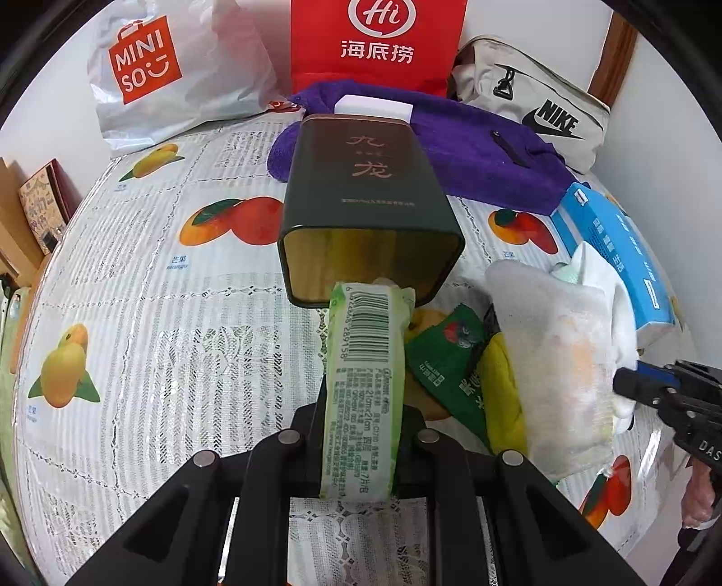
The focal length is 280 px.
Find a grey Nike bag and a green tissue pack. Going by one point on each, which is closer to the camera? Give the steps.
Grey Nike bag: pixel (536, 107), depth ≈ 27.9 cm
Green tissue pack: pixel (365, 383), depth ≈ 7.9 cm
Compare the depths: 7.9 < 27.9
Answer: green tissue pack
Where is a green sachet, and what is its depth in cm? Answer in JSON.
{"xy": [446, 360], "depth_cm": 14.2}
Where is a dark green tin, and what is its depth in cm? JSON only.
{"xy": [368, 198], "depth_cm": 10.9}
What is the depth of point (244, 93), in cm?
23.4
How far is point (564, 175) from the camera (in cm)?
25.2
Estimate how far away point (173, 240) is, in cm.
16.7
